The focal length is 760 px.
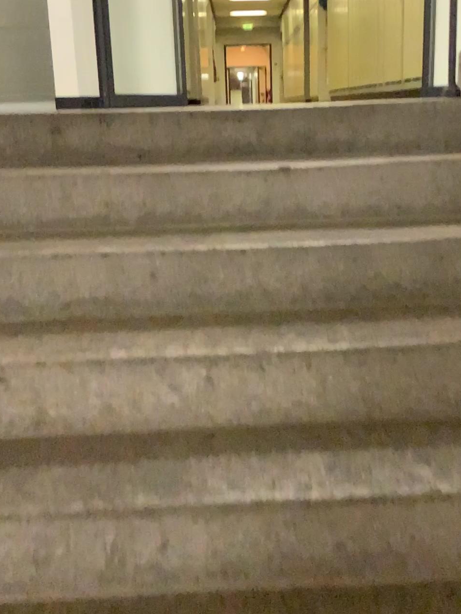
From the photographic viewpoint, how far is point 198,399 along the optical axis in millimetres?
1541

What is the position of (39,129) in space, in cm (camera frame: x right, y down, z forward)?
(-59, -55, 236)

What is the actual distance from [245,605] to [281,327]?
0.60m

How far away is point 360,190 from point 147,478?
1011 mm

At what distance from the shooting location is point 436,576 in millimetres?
1305

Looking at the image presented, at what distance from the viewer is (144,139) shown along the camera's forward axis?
2183 millimetres

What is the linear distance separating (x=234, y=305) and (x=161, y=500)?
63 cm

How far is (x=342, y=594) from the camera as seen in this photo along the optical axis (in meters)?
1.24

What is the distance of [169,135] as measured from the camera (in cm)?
217

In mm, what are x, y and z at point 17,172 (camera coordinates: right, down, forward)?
(-584, -372, 2111)

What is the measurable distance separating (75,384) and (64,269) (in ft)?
1.31

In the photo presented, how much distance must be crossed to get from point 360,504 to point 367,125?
1.24 m

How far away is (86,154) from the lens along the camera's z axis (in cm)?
222

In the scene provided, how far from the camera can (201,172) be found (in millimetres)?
2015

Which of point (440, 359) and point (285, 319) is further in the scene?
point (285, 319)

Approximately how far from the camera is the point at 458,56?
2.35 m

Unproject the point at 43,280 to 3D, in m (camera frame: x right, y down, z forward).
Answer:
(-0.44, -0.06, 1.83)

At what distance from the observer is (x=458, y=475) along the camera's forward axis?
4.43 ft

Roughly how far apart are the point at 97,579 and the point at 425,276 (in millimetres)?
997
